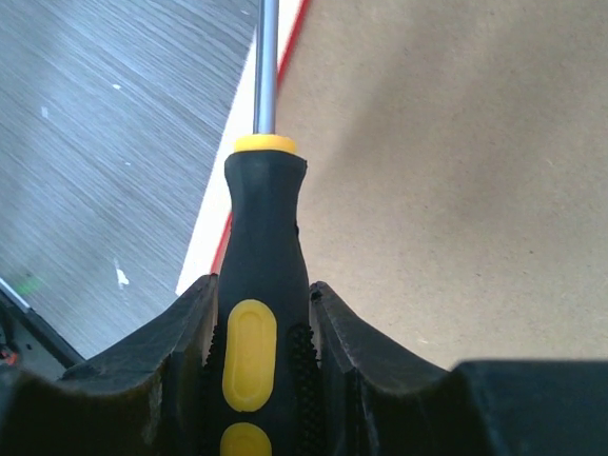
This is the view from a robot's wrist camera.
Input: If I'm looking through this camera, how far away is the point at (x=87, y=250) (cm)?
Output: ~31.4 cm.
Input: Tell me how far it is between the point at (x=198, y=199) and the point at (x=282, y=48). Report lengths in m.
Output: ~0.097 m.
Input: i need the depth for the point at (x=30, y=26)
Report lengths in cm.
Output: ~27.4 cm.
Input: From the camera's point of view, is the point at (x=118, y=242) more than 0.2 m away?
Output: Yes.
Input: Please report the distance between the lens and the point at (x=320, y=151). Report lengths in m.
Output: ~0.222 m.
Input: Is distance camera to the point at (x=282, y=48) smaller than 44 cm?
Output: Yes.
